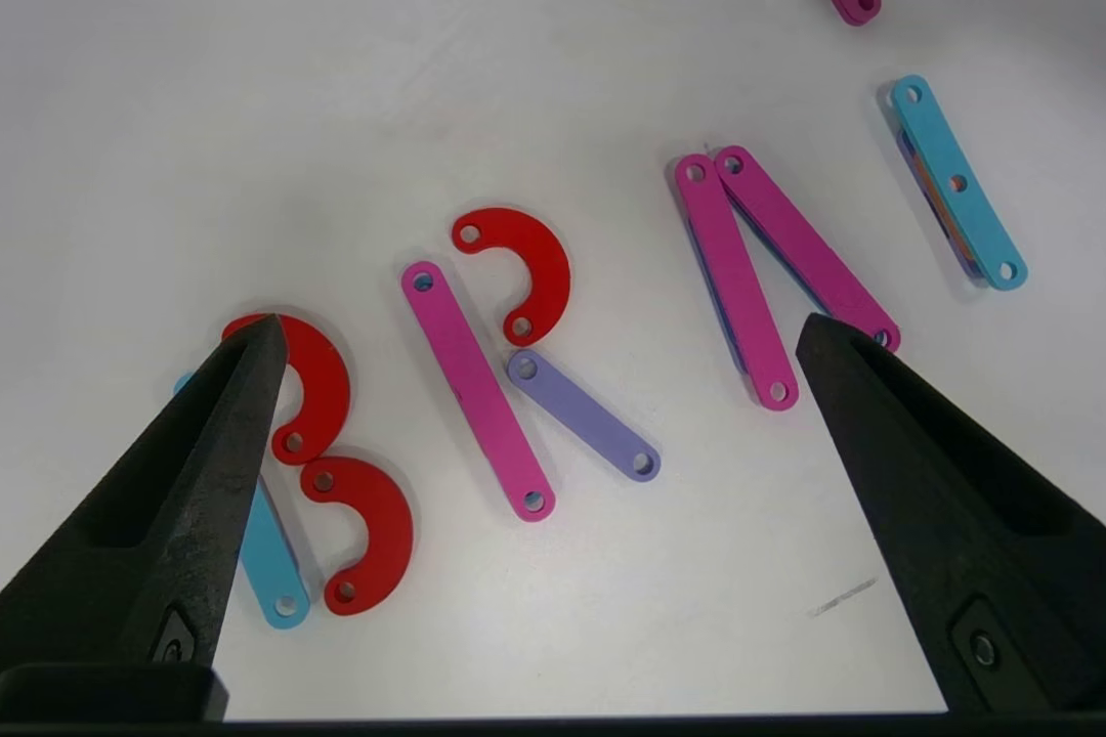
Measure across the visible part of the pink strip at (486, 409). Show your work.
Actual size ≈ 13.1 cm
Edges: (414, 264), (541, 519)
Size in pixels = sqrt((541 - 414)^2 + (519 - 264)^2) = 285 px
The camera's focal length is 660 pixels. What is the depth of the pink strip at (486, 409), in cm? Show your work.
Depth = focal length * actual size / size in pixels = 660 * 13.1 / 285 = 30.3 cm
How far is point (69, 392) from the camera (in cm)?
29.8
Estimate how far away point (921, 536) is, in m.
0.087
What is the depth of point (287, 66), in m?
0.317
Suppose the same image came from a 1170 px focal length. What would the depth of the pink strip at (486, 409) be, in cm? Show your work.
Depth = focal length * actual size / size in pixels = 1170 * 13.1 / 285 = 53.8 cm
